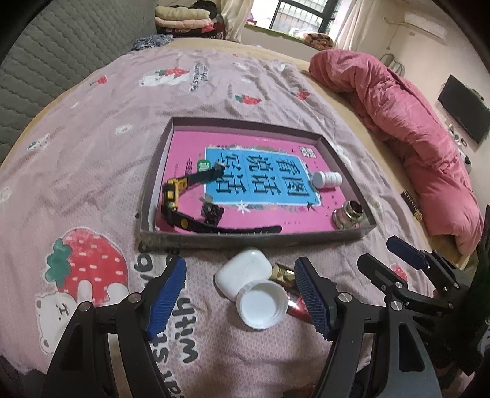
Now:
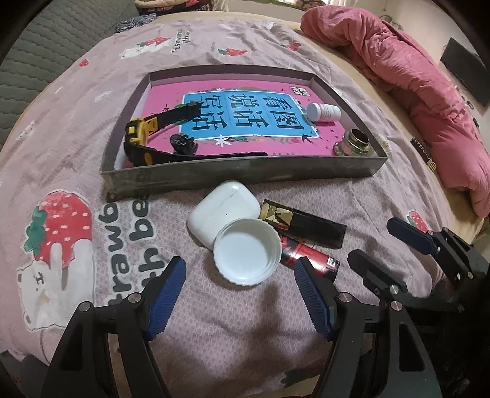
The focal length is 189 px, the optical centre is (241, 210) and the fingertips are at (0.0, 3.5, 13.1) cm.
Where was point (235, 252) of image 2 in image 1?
[252, 304]
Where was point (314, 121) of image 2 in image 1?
[318, 188]
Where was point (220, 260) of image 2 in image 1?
[240, 310]
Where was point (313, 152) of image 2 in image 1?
[315, 223]
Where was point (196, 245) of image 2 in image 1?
[220, 297]
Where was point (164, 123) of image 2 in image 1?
[191, 182]
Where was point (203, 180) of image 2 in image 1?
[228, 245]
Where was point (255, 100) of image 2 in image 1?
[269, 163]
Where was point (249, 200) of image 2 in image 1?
[264, 265]
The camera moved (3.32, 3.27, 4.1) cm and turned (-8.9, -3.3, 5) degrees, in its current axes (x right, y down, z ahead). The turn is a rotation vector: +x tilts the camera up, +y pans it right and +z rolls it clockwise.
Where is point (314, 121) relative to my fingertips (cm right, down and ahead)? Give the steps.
Same point in image 1: (318, 188)
Lens distortion: too large to triangulate
Depth ~ 22.7 cm
Right of the camera ~ 9.9 cm
Down from the camera ~ -12.2 cm
Offset = (right, down, depth) - fingertips = (9.9, -12.2, 22.7) - (0.0, 3.5, 13.1) = (9.9, -15.7, 9.6) cm
Between the fingers? no
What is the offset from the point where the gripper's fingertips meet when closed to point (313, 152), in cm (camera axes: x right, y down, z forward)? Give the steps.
Same point in image 1: (315, 223)
Lens distortion: too large to triangulate
Depth ~ 19.7 cm
Right of the camera ~ 8.1 cm
Down from the camera ~ -6.5 cm
Offset = (right, down, depth) - fingertips = (8.1, -6.5, 19.7) - (0.0, 3.5, 13.1) = (8.1, -10.0, 6.6) cm
Between the fingers? no
